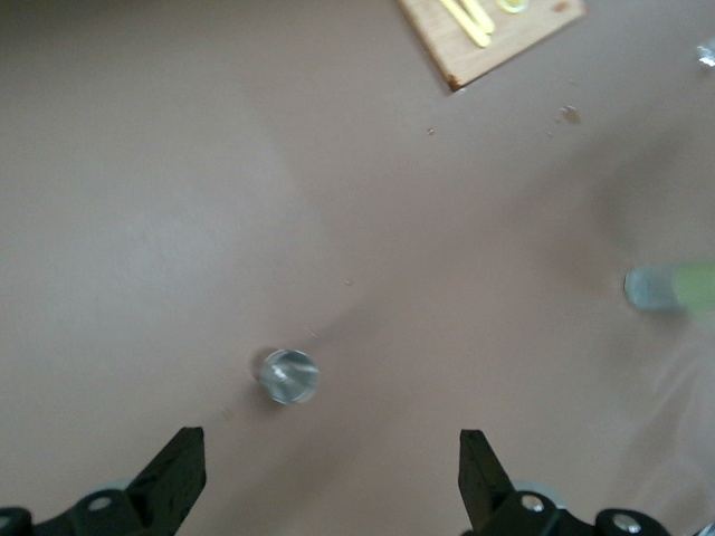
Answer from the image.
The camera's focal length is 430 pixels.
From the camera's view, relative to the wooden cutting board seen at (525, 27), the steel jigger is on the left.
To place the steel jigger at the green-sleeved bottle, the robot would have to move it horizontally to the right in the image.
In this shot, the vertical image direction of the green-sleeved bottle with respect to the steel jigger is up.
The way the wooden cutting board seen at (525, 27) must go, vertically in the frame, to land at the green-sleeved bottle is down.
